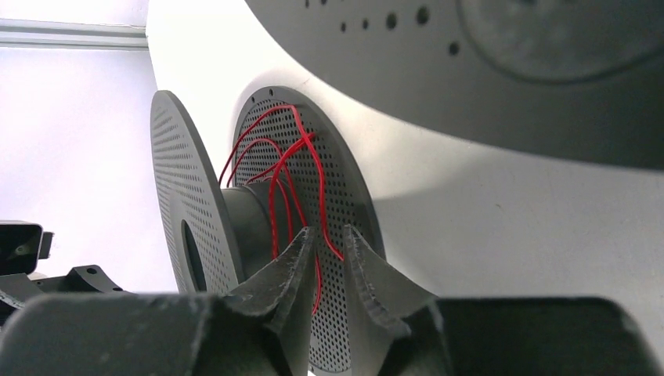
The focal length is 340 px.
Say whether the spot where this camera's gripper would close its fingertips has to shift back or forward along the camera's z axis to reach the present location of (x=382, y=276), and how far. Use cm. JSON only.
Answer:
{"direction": "back", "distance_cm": 6.3}

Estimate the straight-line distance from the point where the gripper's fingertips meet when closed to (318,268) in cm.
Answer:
5.0

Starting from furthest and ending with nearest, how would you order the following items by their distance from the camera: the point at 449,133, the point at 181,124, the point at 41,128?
the point at 41,128 > the point at 181,124 > the point at 449,133

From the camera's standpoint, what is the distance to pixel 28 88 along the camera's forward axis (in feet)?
1.75

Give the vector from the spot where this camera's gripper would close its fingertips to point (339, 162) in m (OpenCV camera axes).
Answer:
(0.006, -0.030, 0.009)

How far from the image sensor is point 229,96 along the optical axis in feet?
0.90

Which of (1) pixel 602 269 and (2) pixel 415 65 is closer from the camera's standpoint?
(1) pixel 602 269

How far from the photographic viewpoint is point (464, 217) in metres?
0.11

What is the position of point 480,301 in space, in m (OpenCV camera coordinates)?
(0.014, 0.011, 0.032)

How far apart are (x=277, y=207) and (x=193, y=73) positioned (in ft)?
0.77

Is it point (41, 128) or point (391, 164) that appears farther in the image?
point (41, 128)

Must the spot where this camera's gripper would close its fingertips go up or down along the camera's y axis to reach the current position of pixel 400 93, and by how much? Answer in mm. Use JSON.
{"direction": "up", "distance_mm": 52}

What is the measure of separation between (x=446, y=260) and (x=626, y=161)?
2.37 inches

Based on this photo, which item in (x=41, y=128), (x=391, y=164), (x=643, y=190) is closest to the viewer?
(x=643, y=190)

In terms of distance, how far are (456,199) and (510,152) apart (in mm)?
24

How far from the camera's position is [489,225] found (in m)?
0.10

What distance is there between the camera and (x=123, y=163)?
59.7 centimetres

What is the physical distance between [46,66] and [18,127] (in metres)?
0.11

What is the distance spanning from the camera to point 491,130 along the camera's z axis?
9.7 centimetres

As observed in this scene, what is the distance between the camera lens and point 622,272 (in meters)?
0.08

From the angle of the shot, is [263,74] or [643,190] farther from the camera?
[263,74]

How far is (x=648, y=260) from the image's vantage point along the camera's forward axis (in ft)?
0.24

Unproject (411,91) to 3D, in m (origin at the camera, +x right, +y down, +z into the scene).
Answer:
(0.029, -0.034, 0.118)

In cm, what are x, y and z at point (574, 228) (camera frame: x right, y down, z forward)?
(6.2, 1.0, 8.4)

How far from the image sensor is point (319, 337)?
21.0cm

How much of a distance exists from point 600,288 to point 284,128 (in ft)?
0.53
